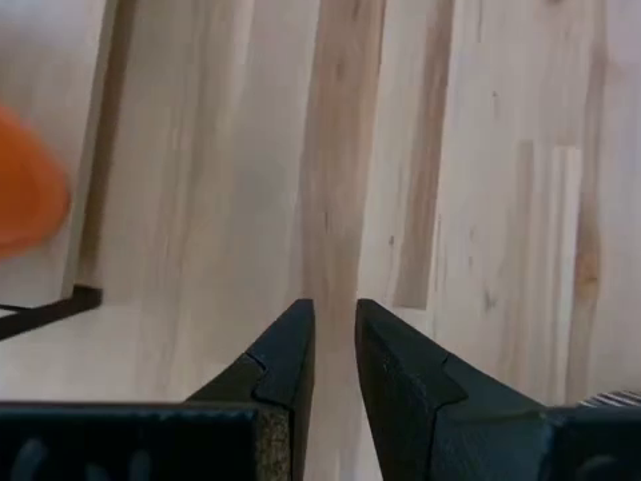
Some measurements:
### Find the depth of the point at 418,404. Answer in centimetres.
6.6

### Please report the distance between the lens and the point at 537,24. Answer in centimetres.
28.5

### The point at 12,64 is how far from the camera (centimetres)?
23.4

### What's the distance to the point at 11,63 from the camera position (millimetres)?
234

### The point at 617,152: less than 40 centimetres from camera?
yep

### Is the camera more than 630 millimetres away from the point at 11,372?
nope

